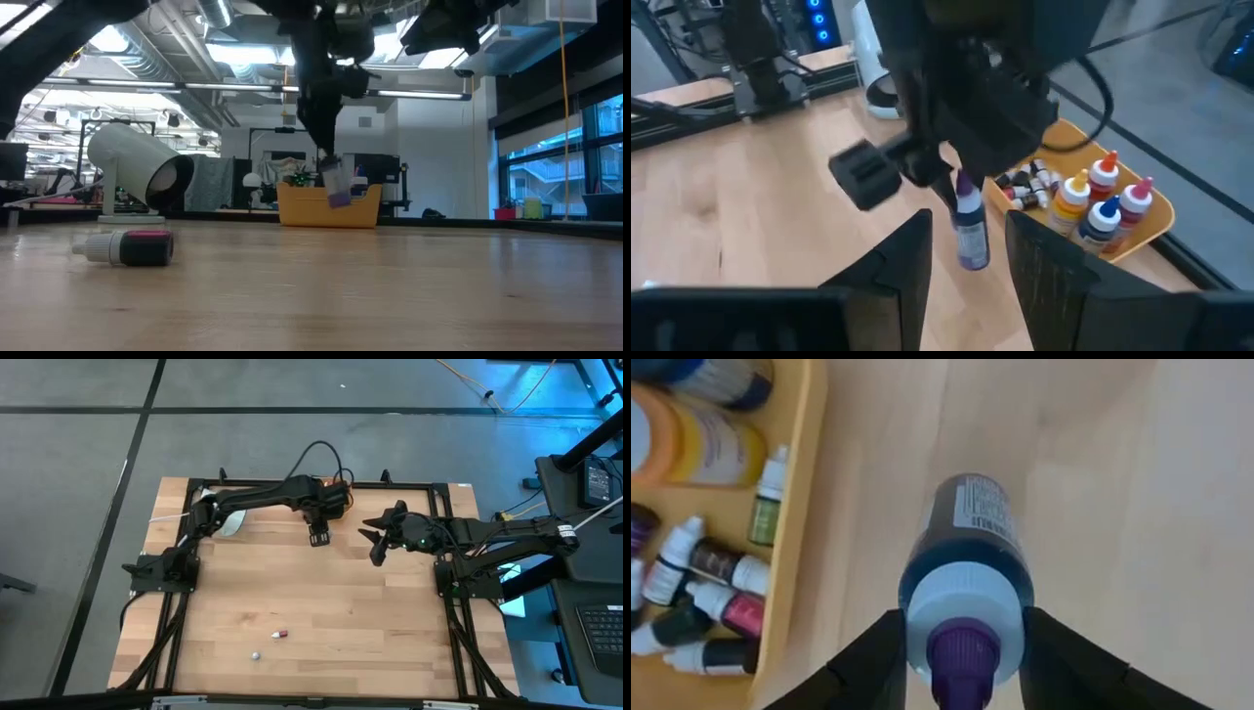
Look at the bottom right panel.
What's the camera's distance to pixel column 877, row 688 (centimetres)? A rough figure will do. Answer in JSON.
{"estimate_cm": 6}
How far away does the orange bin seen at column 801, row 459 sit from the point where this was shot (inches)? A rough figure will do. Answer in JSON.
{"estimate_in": 8}
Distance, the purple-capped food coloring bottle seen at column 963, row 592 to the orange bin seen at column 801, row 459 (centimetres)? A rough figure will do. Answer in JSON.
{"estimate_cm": 12}
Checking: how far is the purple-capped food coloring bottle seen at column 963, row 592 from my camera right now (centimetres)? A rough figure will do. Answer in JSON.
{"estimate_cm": 10}
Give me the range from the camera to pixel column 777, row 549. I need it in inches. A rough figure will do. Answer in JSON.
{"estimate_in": 7}
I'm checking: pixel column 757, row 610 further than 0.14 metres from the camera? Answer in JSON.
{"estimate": true}
